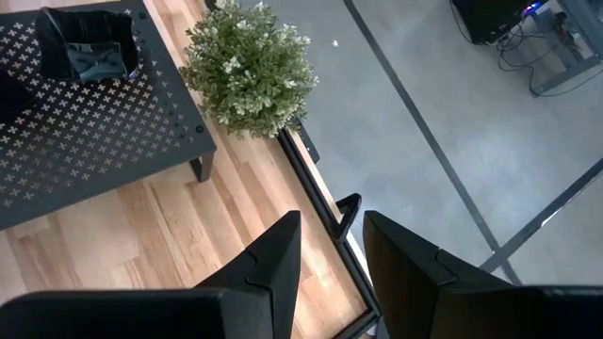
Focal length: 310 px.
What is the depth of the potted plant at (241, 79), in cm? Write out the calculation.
Physical span ≈ 15.0 cm
Opposite edges: (213, 117), (282, 25)
Span in the image = sqrt((282 - 213)^2 + (117 - 25)^2) = 115 px
Distance = focal length * physical span / span in the image = 310 * 15.0 / 115 = 40.4 cm
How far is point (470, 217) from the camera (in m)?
1.803
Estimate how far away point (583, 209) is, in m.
2.188
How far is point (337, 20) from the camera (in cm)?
198.4
